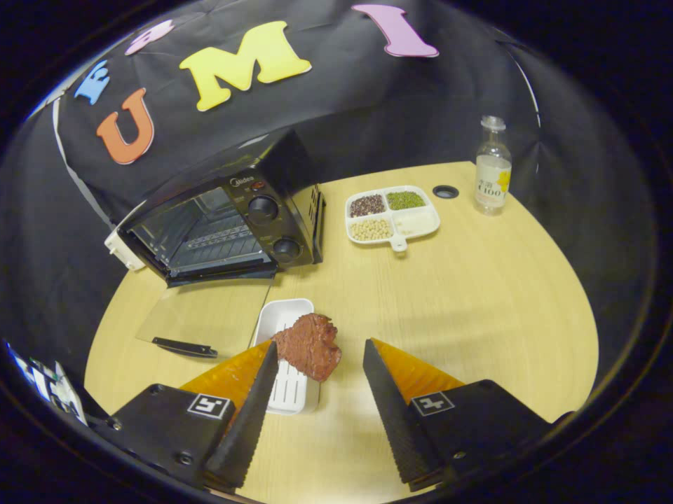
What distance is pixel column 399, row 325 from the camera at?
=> The camera is 25.7 centimeters from pixel column 399, row 325.
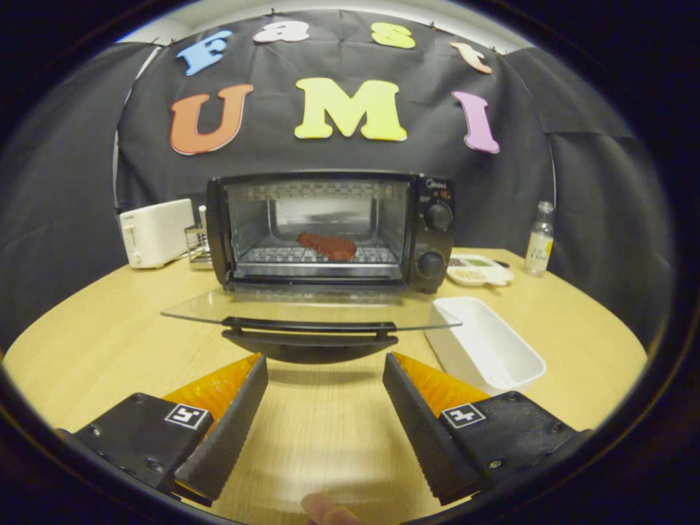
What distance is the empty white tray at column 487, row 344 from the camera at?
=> The camera is 21.8 centimeters from the empty white tray at column 487, row 344.
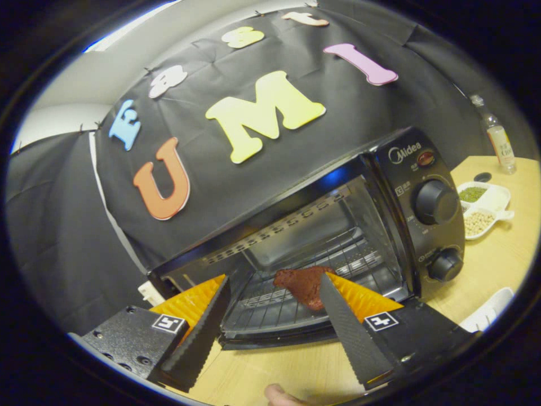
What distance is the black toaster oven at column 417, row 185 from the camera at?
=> The camera is 10.0 centimeters from the black toaster oven at column 417, row 185.
